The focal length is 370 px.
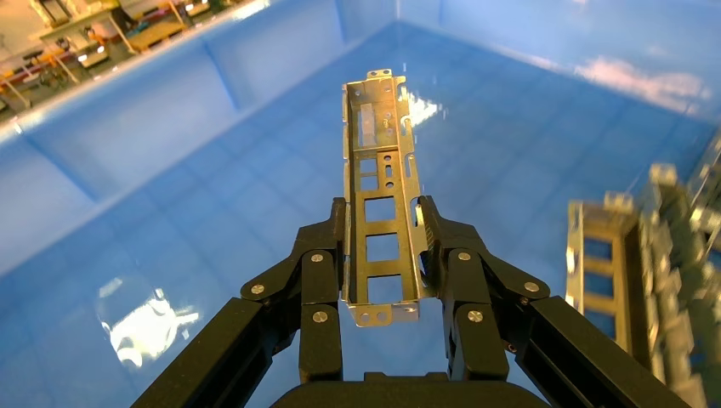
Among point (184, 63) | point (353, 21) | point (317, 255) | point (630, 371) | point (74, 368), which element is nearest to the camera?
point (630, 371)

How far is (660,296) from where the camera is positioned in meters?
0.155

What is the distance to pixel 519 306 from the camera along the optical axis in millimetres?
105

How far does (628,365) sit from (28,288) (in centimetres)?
30.4

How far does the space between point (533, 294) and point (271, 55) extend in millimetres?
269

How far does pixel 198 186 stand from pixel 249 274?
0.290ft

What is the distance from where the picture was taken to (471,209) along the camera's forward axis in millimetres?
221

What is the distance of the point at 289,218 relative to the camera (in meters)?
0.234

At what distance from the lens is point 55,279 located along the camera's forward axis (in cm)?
22.9

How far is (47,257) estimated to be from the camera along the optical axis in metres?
0.242

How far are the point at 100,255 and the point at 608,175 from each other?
32.2 cm

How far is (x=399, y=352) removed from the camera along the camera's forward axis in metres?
0.177

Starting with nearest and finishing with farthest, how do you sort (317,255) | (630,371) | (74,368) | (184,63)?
(630,371) → (317,255) → (74,368) → (184,63)

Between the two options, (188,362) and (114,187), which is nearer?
(188,362)

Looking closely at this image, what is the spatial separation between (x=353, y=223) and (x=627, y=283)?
13.6 centimetres

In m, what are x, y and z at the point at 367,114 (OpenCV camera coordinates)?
(0.004, -0.053, 0.207)

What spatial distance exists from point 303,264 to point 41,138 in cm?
20.6

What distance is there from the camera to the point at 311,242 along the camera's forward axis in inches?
5.20

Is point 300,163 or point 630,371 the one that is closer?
point 630,371

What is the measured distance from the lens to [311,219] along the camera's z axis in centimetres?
23.2

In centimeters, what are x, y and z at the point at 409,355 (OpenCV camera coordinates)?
(2.3, 7.0, 17.6)

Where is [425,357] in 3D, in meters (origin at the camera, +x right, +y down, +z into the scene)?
(0.030, 0.070, 0.174)
